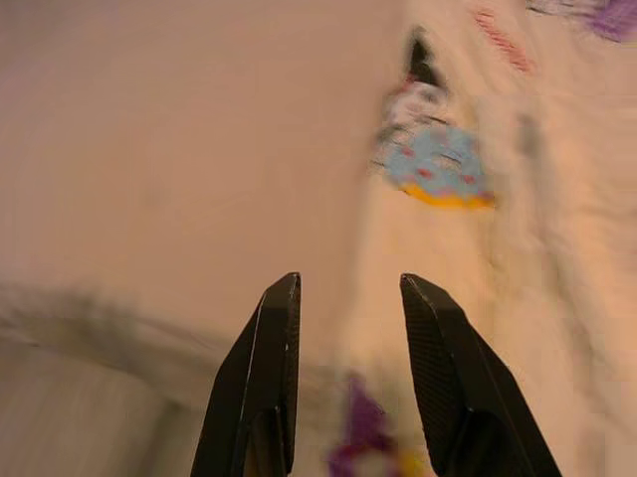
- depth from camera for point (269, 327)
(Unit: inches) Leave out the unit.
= 3.3
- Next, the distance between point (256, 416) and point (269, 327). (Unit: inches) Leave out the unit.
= 0.8
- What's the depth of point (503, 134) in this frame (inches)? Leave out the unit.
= 17.4
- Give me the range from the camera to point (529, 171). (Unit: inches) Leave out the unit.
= 15.7
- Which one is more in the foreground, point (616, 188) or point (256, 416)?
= point (256, 416)
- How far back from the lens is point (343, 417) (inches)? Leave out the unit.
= 12.9
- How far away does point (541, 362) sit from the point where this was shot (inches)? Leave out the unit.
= 12.0
